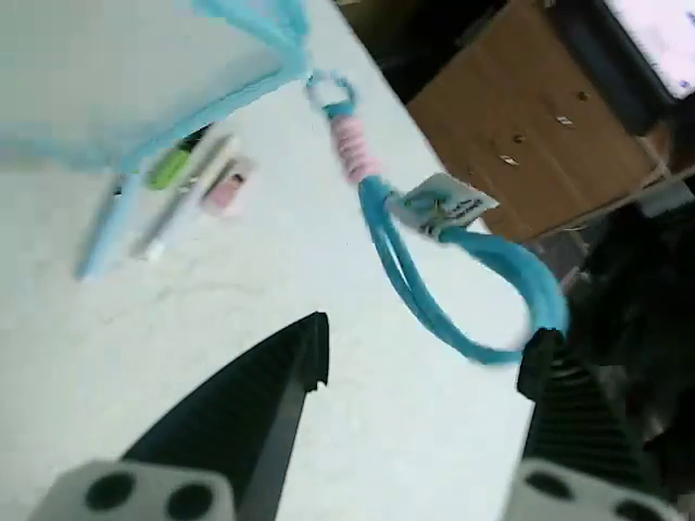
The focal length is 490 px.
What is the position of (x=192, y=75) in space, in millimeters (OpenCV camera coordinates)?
(-143, -171, 468)

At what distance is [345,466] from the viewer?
1.289 ft

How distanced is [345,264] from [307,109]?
178 millimetres

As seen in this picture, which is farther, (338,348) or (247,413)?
(338,348)

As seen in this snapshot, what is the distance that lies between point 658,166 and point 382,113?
70.9 centimetres

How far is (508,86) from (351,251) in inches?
32.43

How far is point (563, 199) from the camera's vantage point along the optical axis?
3.769 feet

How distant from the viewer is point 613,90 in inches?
39.54

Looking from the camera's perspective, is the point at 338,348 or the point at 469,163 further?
the point at 469,163

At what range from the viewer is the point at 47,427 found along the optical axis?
0.314 meters

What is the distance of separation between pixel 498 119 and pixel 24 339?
1.082 meters

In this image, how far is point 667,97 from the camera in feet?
3.371

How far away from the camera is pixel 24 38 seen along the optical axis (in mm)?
403

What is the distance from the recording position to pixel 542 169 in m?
1.150

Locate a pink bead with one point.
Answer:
[351, 148]

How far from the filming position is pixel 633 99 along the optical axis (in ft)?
3.400

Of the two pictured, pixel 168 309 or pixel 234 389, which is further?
pixel 168 309

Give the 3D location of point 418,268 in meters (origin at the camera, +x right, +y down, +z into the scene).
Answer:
(0.079, 0.015, 0.512)
